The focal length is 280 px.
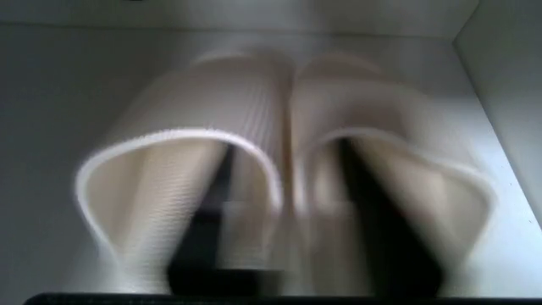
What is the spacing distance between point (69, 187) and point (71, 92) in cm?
7.9

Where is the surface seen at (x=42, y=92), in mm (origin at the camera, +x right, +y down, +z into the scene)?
(-170, -44, 205)

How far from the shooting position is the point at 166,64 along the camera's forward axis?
0.220m

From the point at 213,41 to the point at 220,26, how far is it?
1.4 cm

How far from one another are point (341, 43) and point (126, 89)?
6.85 inches

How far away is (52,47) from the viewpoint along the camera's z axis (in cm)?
22.7

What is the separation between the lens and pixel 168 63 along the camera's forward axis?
220mm

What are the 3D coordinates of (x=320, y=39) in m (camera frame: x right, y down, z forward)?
(0.042, -0.093, 0.229)

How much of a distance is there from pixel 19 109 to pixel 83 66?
0.175ft

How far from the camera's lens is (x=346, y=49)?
0.223 meters

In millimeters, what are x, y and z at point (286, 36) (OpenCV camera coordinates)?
(14, -96, 231)

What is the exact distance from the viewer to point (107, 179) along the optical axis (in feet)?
0.463

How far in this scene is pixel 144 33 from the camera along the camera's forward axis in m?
0.234

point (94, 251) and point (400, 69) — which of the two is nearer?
point (94, 251)

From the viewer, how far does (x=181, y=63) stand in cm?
22.0

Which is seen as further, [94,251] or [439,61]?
[439,61]

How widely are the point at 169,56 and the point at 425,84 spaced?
7.89 inches

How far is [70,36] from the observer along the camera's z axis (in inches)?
9.17

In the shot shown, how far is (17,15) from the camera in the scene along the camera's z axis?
0.768 feet

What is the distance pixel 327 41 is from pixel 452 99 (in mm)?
104
